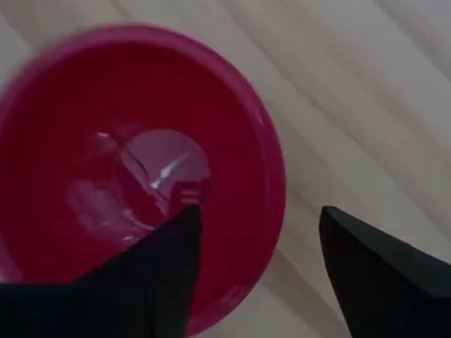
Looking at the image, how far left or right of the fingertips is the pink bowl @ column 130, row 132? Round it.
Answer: Looks like 0.06 m to the left.
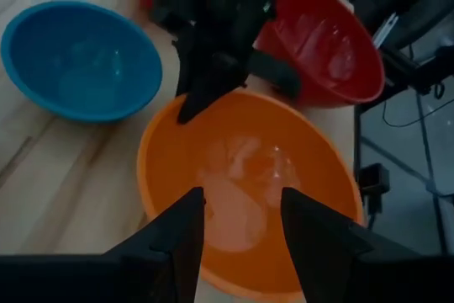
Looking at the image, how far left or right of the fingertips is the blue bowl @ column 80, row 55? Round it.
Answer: Looks like 0.19 m to the left.
